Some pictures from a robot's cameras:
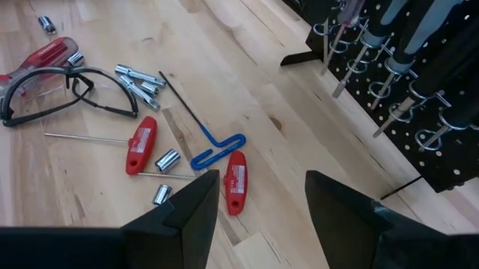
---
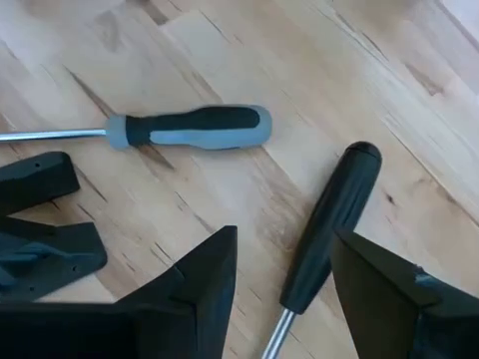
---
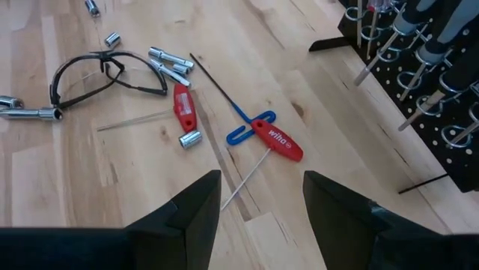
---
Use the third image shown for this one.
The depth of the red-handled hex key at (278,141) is 12 in.
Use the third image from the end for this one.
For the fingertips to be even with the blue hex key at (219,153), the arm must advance 7 in.
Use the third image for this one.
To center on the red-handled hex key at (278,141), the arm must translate right.
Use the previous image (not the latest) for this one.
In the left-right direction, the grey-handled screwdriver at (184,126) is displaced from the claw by 2 in to the left.
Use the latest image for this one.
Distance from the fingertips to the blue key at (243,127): 8 in.
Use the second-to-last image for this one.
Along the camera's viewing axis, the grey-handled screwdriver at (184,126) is 8 in out.
